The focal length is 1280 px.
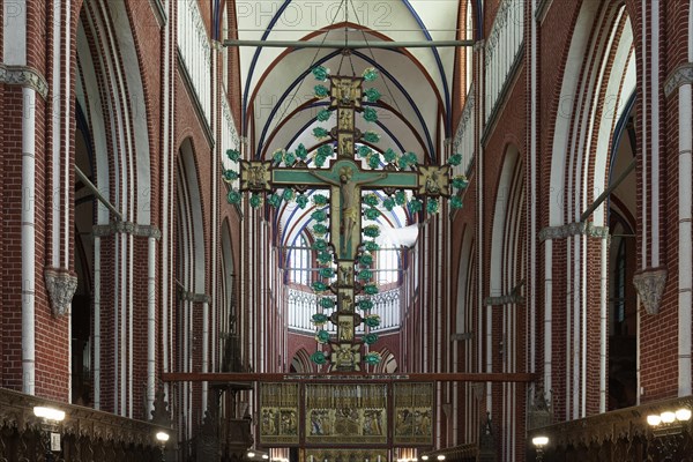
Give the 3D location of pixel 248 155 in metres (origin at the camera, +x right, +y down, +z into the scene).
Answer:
(-3.36, -2.61, 44.03)

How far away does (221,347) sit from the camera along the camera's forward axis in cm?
3606

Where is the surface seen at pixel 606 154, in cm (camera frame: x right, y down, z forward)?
(472, -139, 2314)

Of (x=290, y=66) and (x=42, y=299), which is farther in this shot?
(x=290, y=66)

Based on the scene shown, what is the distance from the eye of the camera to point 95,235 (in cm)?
2309

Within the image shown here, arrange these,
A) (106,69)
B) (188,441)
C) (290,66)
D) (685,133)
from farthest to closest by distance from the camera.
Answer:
1. (290,66)
2. (188,441)
3. (106,69)
4. (685,133)

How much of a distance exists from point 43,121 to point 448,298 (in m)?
28.8

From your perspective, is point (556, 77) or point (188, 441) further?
point (188, 441)

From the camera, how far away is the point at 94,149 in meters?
23.0

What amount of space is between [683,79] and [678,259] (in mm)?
2022

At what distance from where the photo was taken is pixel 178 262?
3091cm

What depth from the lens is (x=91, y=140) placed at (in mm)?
22953

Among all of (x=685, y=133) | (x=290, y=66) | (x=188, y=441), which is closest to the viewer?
(x=685, y=133)

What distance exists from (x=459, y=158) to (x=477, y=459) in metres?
7.46

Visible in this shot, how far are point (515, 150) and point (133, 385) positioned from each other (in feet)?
35.5

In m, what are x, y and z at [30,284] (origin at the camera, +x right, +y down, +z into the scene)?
(-3.53, 0.60, 14.28)

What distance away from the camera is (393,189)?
76.1 ft

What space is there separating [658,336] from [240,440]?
1671 centimetres

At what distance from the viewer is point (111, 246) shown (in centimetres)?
2309

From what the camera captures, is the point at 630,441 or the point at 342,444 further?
the point at 342,444

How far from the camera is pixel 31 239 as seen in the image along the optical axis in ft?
47.2

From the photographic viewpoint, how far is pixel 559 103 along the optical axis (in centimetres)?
2283

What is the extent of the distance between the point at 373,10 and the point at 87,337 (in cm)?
1438
